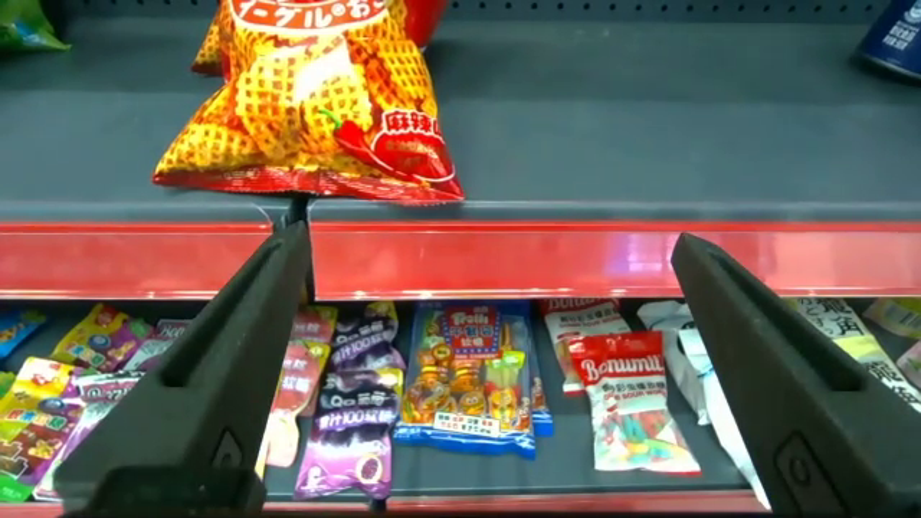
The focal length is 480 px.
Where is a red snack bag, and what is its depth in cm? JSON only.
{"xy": [619, 361], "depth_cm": 60.5}
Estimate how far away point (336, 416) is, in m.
0.56
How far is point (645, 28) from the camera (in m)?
0.45
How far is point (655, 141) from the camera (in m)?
0.30
